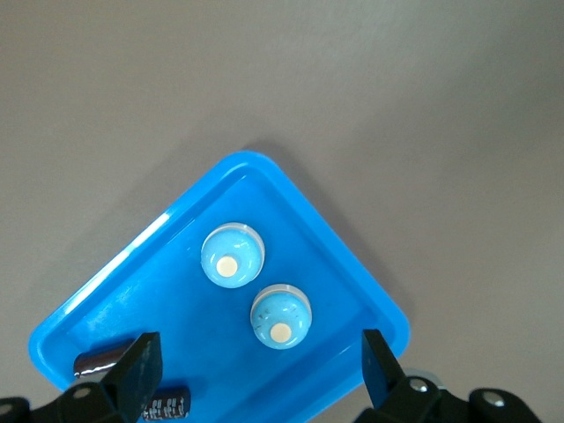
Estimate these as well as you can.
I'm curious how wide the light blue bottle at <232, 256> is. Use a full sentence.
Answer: The width across the light blue bottle at <232, 256> works out to 0.062 metres.
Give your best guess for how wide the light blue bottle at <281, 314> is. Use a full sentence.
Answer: The width of the light blue bottle at <281, 314> is 0.061 metres.
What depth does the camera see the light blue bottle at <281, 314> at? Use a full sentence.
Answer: The light blue bottle at <281, 314> appears at a camera distance of 0.330 metres.
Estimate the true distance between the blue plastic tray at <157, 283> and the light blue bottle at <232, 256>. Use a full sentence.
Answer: The vector from the blue plastic tray at <157, 283> to the light blue bottle at <232, 256> has a length of 0.103 metres.
